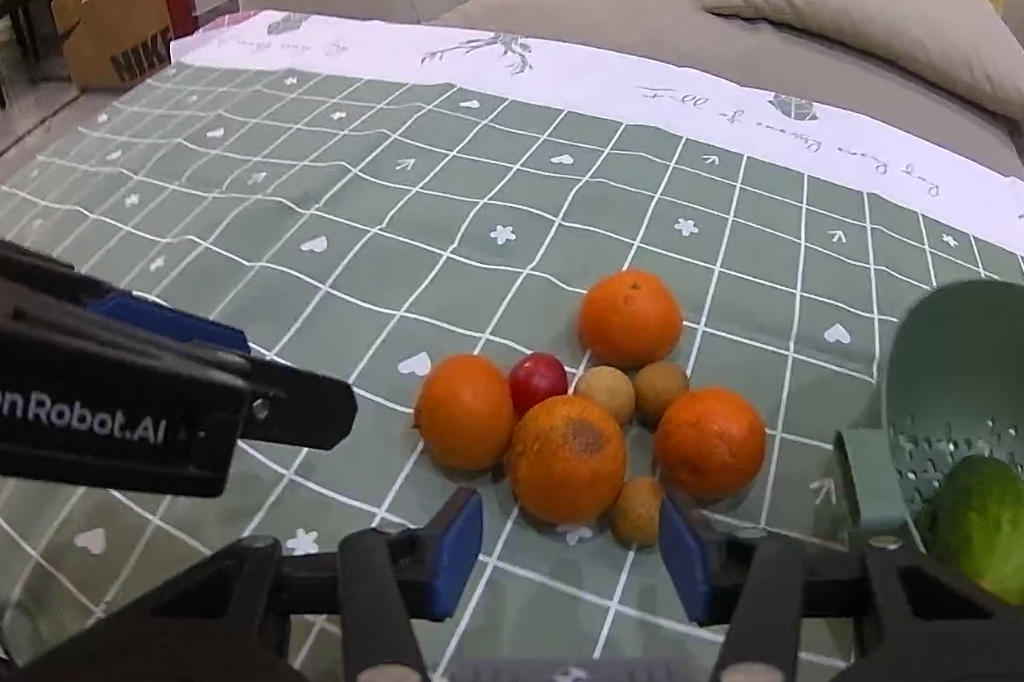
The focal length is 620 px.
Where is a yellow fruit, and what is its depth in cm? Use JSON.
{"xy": [606, 386], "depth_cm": 25.0}
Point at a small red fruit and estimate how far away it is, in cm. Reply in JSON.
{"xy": [538, 378], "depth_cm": 25.1}
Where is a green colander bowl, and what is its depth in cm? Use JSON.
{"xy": [992, 368], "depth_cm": 24.7}
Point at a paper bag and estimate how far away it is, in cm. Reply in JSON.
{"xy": [111, 21], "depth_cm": 126.0}
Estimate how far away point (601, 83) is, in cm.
49.8
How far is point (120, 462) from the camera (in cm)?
6.7
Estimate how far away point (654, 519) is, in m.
0.218
